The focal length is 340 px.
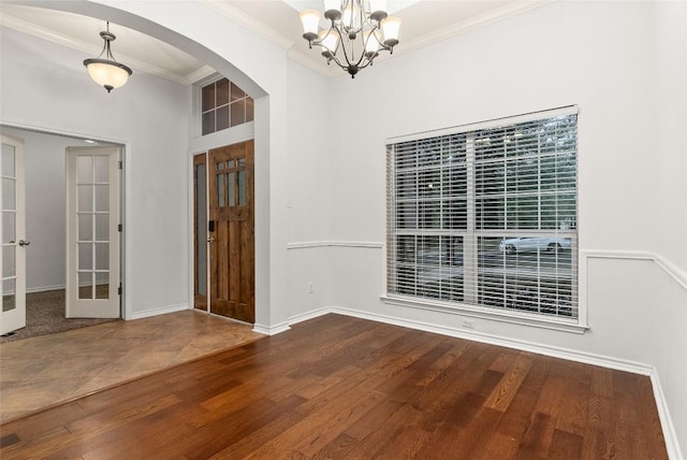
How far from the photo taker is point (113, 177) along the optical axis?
14.1 feet

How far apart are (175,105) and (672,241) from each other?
17.3 ft

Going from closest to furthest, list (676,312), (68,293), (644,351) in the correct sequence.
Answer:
1. (676,312)
2. (644,351)
3. (68,293)

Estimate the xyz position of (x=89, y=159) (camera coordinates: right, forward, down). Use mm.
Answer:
(-3215, 4355, -890)

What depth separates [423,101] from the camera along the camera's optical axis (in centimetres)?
373

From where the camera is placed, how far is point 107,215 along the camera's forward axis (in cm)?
432

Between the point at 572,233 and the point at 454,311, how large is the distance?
1.30 meters

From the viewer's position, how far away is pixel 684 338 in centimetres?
148

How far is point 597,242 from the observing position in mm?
2791

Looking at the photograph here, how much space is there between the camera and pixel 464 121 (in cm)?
345

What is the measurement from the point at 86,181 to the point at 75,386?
288 centimetres

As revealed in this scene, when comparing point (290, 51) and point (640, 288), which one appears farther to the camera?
point (290, 51)

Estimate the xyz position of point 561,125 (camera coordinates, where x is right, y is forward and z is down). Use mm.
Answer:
(1871, 2945, -896)

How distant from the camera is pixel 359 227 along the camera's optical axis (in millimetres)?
4297

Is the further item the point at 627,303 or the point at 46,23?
the point at 46,23

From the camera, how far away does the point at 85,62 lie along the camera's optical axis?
10.6ft

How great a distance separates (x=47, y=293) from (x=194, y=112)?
4102 millimetres

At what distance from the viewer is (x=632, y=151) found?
104 inches

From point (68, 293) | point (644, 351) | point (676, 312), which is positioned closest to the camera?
point (676, 312)

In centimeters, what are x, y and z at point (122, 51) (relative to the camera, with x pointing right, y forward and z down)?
(-259, 403, -209)

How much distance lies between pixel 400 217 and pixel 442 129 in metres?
1.06

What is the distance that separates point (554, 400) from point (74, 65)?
553 cm

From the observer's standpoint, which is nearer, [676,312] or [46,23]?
[676,312]
